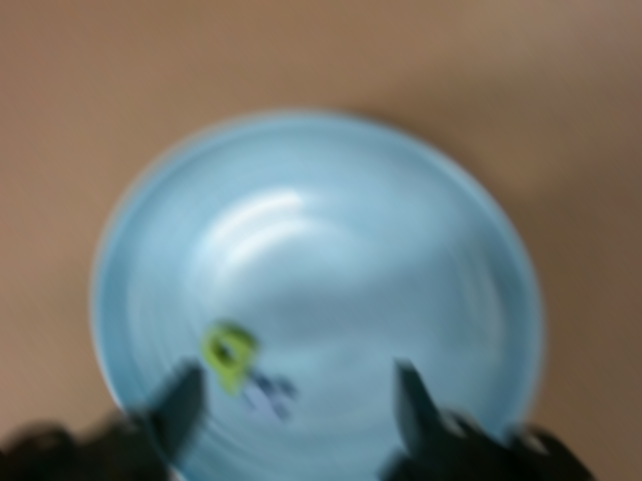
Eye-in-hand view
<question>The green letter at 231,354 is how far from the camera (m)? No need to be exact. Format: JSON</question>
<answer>{"estimate_m": 0.20}</answer>
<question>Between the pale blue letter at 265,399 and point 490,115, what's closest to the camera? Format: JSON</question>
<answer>{"estimate": "point 490,115"}</answer>
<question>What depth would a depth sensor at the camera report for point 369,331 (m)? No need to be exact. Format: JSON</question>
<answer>{"estimate_m": 0.19}</answer>
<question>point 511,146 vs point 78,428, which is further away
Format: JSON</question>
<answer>{"estimate": "point 78,428"}</answer>
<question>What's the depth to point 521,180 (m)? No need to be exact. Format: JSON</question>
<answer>{"estimate_m": 0.17}</answer>
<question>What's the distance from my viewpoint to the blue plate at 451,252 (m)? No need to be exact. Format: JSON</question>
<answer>{"estimate_m": 0.17}</answer>
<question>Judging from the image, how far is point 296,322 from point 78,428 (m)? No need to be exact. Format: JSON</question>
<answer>{"estimate_m": 0.16}</answer>
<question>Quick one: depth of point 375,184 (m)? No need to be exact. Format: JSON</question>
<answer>{"estimate_m": 0.17}</answer>
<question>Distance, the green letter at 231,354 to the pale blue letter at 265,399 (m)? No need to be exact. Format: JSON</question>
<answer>{"estimate_m": 0.03}</answer>
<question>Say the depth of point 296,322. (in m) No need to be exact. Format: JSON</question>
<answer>{"estimate_m": 0.19}</answer>
